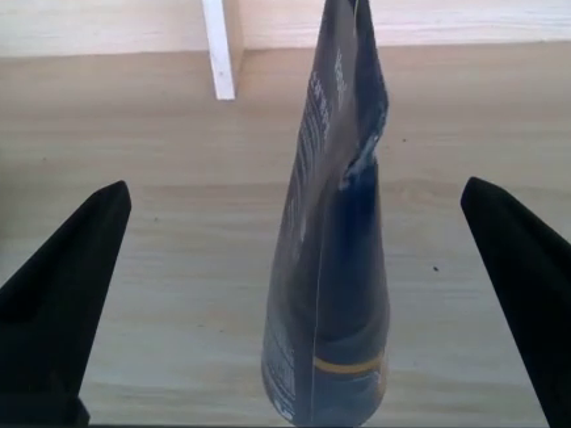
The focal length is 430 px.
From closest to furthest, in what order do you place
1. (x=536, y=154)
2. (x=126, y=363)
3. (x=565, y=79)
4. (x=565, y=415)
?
(x=565, y=415)
(x=126, y=363)
(x=536, y=154)
(x=565, y=79)

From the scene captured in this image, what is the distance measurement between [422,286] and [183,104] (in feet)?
0.909

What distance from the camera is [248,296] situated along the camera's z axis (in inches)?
10.44

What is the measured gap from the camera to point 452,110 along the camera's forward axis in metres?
0.373

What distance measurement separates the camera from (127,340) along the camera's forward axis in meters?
0.249

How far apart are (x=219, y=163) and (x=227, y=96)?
0.092 meters

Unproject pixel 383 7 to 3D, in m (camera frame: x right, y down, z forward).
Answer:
(0.096, -0.203, 0.424)

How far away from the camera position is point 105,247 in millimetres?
100

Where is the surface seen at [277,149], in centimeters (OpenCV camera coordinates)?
(-0.7, -5.3, 35.6)

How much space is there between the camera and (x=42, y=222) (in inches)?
12.50

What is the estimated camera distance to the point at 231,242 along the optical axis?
0.963ft

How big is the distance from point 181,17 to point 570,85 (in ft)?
1.254

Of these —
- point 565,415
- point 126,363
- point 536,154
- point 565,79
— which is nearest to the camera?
point 565,415

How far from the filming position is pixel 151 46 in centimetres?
48.4

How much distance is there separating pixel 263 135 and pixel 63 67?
27.8cm

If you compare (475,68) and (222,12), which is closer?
(222,12)

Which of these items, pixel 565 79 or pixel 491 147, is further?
pixel 565 79

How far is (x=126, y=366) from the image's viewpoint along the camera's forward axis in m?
0.239

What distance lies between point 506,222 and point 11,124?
1.490 ft

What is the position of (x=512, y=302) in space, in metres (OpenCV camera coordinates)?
(0.051, 0.020, 0.100)

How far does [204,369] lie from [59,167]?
0.232 metres

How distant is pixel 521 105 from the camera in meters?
0.372

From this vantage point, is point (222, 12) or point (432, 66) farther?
point (432, 66)
